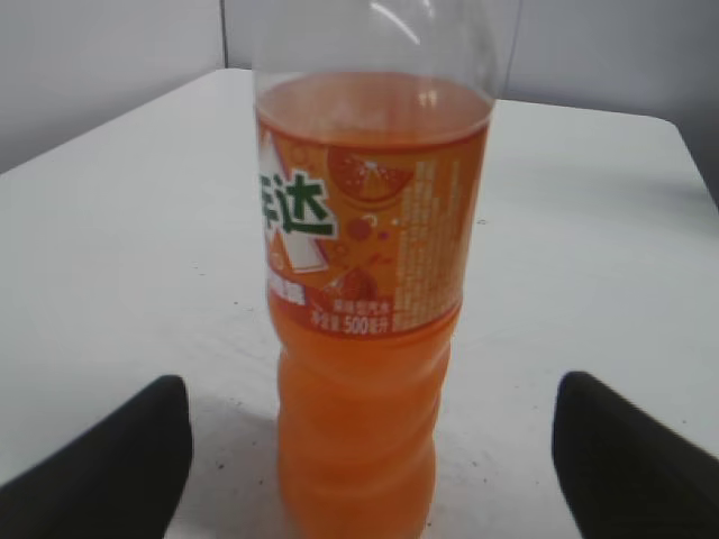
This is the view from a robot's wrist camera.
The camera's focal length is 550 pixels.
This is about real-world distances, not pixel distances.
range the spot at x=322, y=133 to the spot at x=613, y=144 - 50.9 cm
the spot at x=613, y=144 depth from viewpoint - 55.2 cm
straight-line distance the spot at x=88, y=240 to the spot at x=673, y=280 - 38.1 cm
